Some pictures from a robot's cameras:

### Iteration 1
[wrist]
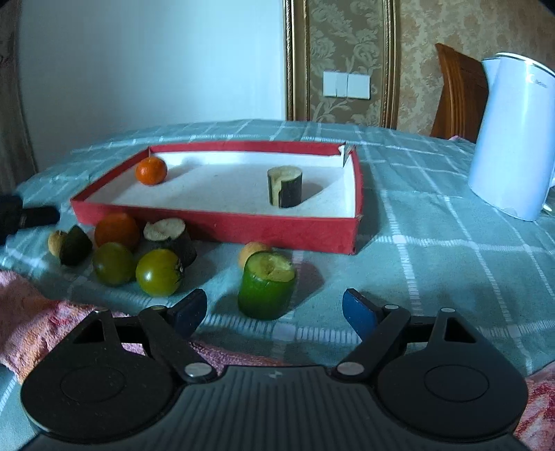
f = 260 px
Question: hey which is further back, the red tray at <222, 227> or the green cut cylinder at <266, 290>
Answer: The red tray


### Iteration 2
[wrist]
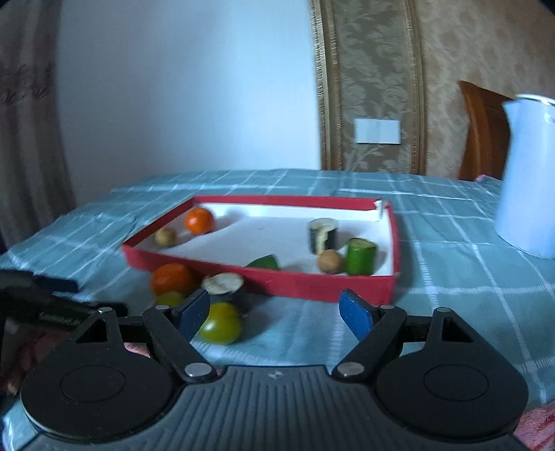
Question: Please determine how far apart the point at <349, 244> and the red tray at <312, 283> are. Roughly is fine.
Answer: 3 inches

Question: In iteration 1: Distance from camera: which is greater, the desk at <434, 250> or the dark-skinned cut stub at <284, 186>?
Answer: The dark-skinned cut stub


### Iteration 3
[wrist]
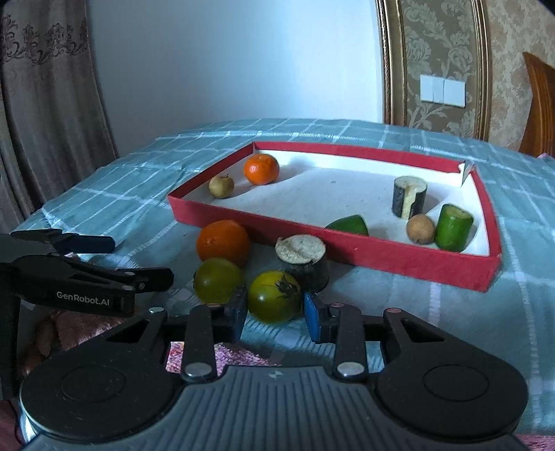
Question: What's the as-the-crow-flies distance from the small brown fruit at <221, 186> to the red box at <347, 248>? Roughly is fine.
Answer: 7 inches


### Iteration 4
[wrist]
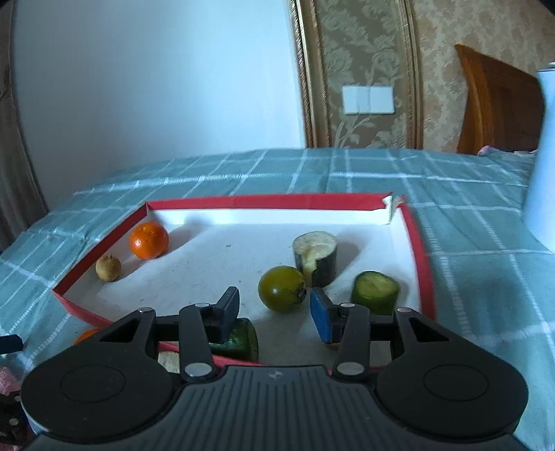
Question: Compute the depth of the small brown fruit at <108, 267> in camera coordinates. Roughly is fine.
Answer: 9 inches

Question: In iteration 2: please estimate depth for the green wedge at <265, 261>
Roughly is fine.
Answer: 10 inches

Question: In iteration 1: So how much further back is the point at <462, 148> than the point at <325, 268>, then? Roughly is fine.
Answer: 13 inches

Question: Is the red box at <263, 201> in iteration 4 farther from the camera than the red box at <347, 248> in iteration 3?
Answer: Yes

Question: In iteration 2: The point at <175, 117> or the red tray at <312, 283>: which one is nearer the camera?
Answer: The red tray at <312, 283>

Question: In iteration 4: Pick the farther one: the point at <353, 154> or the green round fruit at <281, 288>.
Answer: The point at <353, 154>

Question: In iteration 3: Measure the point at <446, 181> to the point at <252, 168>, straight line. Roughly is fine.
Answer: 10 inches

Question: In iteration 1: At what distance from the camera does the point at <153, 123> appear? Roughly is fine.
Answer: 36 inches

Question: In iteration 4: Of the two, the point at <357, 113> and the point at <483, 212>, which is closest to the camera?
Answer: The point at <483, 212>

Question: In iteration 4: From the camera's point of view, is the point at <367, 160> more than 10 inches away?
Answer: Yes

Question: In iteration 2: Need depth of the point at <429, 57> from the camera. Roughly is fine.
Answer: 29 inches

